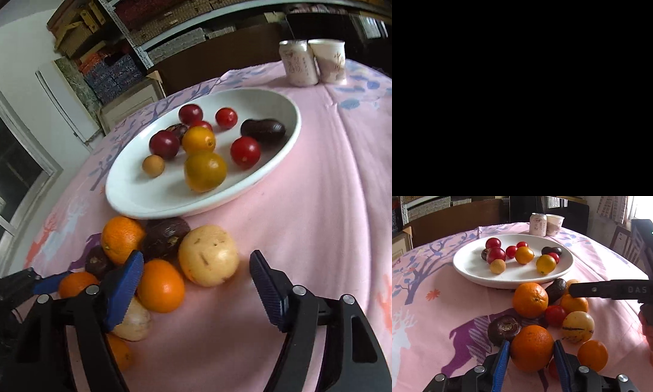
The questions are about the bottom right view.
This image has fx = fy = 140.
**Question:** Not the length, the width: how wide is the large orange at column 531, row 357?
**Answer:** 36 mm

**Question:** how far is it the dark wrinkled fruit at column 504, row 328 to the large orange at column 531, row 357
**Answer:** 56 mm

